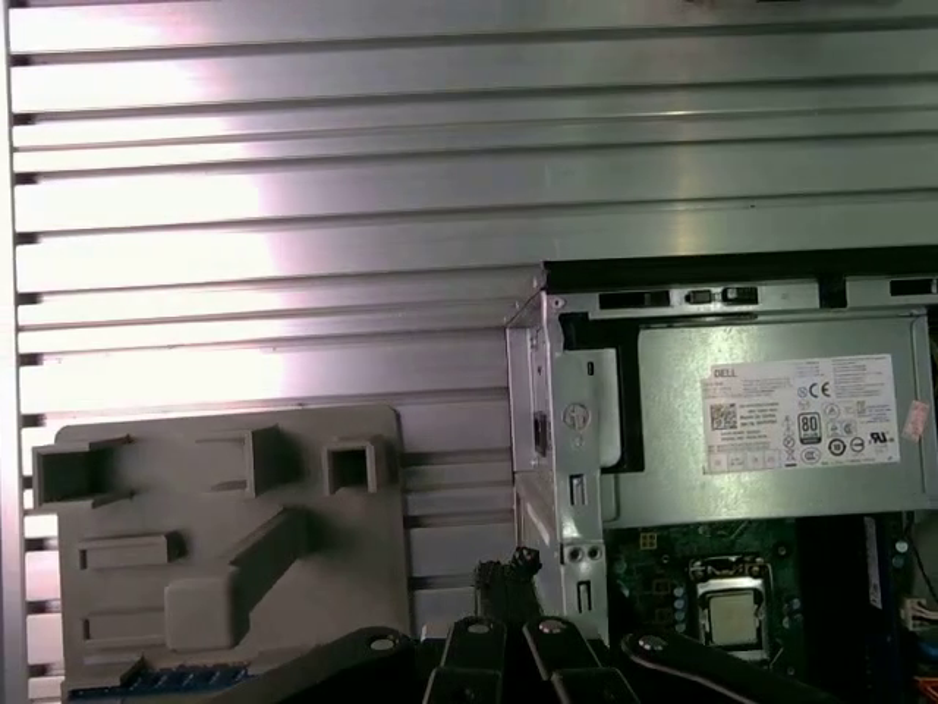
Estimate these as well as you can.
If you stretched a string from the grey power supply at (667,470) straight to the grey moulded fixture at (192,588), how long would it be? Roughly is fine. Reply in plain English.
19 centimeters or so.
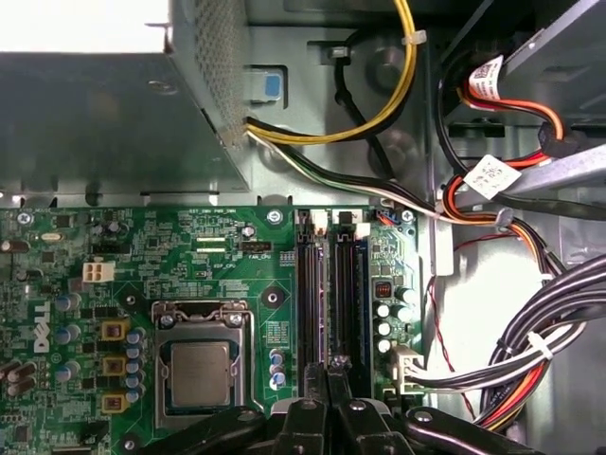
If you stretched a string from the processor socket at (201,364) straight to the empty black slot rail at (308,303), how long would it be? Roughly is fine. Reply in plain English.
6 centimeters or so.
